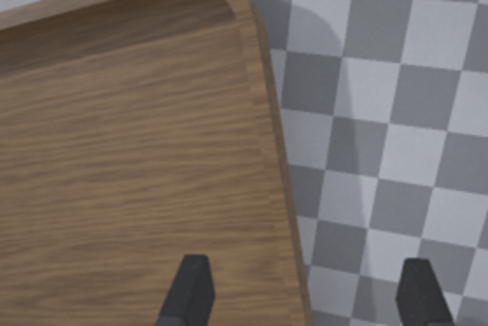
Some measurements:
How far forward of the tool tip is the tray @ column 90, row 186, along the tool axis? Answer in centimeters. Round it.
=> 6cm.
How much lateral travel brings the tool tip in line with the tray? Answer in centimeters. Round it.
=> Left by 11cm.
